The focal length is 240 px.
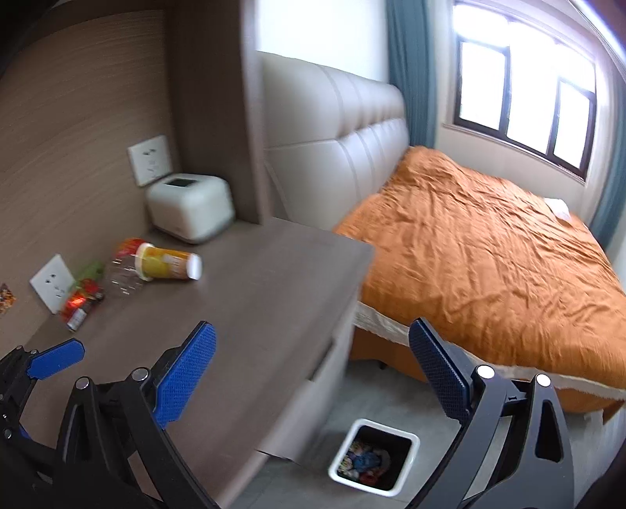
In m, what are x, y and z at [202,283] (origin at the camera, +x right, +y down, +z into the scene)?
(-0.148, 0.034, 0.304)

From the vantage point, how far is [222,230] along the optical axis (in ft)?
1.328

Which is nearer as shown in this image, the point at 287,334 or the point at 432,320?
the point at 287,334

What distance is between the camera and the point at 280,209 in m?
0.614

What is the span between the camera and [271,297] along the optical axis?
28.5cm

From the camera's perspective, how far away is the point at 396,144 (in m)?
1.282

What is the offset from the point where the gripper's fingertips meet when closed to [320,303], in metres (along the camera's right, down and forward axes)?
(0.010, 0.016, 0.147)

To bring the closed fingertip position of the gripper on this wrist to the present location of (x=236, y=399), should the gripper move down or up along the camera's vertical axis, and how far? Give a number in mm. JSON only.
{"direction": "down", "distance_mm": 93}

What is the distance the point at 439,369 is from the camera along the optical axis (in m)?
0.076

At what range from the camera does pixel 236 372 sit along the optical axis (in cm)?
20.8

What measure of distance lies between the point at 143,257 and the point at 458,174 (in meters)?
1.644

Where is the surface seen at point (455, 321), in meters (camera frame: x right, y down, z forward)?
(0.397, 0.173, 0.560)

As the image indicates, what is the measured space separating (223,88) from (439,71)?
2105 mm

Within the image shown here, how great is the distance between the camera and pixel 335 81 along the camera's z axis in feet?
1.969

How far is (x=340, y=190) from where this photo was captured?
70.2 centimetres

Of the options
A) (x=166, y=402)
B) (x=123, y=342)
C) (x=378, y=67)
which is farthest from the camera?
(x=378, y=67)

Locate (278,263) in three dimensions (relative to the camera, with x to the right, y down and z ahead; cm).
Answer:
(-4.5, 0.7, 33.2)

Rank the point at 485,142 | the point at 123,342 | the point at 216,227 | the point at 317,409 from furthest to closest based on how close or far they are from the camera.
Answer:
1. the point at 485,142
2. the point at 317,409
3. the point at 216,227
4. the point at 123,342

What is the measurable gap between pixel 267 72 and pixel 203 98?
0.205 meters

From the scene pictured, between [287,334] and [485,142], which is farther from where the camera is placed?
[485,142]

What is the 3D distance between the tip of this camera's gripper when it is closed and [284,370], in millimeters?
111

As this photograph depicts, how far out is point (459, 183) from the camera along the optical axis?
3.934 ft

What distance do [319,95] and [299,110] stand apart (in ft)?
0.299

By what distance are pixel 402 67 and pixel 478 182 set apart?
1108 millimetres

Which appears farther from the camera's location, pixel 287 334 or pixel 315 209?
pixel 315 209

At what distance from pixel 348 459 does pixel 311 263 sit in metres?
0.747

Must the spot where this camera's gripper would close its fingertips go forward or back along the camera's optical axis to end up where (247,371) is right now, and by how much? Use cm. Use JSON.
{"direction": "forward", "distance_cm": 8.1}
